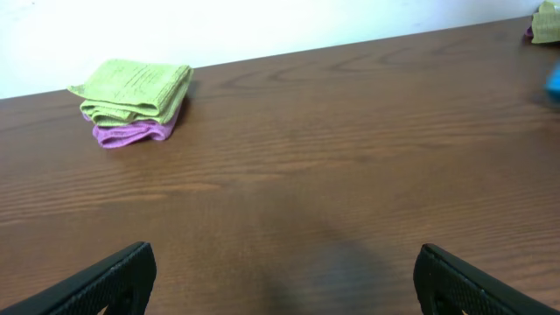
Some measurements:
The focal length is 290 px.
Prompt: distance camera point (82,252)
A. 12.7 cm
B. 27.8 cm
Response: B. 27.8 cm

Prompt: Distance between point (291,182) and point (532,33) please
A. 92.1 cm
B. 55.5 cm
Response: B. 55.5 cm

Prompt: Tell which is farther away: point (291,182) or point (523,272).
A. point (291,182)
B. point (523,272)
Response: A. point (291,182)

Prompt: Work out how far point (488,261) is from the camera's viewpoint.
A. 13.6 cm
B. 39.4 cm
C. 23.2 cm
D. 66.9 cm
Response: C. 23.2 cm

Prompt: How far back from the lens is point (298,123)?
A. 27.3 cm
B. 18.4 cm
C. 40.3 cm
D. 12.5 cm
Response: C. 40.3 cm

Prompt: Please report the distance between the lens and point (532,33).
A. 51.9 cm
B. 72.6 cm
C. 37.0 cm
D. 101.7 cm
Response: A. 51.9 cm

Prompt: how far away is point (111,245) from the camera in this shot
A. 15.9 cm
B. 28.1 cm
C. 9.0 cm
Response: B. 28.1 cm

